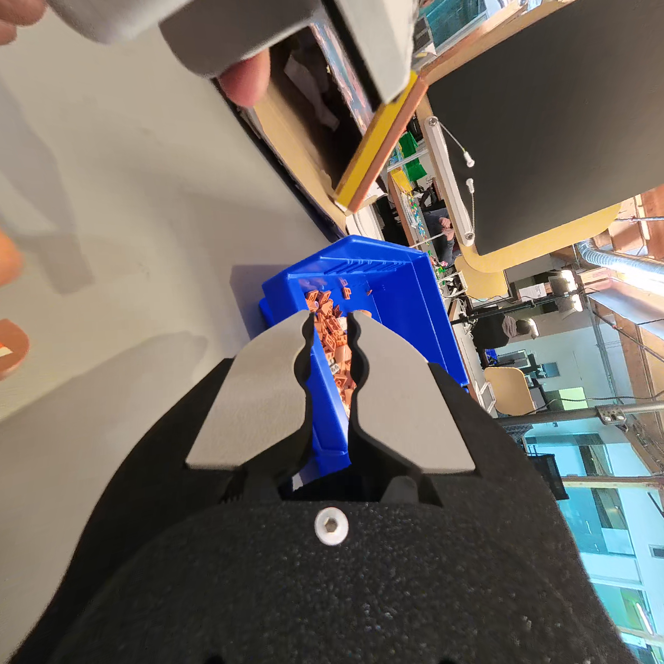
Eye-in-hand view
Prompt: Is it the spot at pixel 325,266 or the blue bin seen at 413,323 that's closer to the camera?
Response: the spot at pixel 325,266

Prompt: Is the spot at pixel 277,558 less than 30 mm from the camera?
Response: no

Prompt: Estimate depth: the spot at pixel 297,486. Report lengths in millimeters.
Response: 222 mm

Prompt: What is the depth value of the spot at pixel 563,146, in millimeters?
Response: 434 mm

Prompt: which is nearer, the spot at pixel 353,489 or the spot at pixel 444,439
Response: the spot at pixel 444,439

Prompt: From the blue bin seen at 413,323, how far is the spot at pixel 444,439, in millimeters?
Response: 387 mm

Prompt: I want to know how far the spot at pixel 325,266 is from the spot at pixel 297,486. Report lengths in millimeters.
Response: 177 mm

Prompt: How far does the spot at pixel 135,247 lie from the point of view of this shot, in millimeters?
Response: 166 mm

